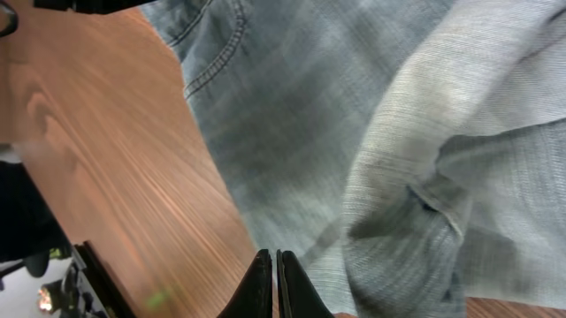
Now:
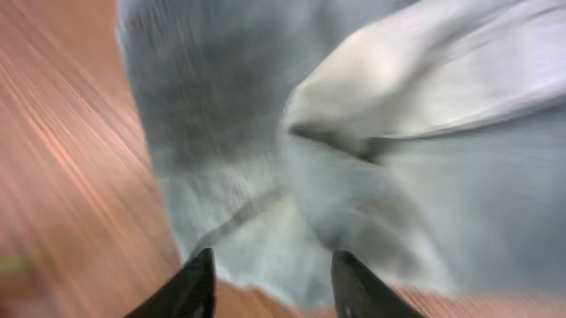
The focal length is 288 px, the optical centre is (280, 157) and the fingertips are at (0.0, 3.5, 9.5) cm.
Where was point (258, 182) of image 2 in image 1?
[332, 202]
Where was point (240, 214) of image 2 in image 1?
[322, 237]
